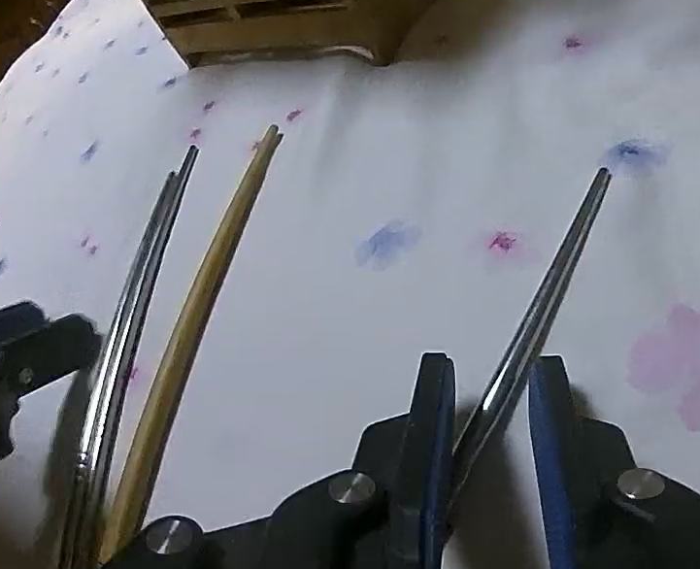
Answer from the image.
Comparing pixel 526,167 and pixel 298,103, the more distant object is pixel 298,103.
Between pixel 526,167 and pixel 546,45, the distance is 2in.
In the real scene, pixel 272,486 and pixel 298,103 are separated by 6in, point to point.
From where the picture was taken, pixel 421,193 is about 7in away.
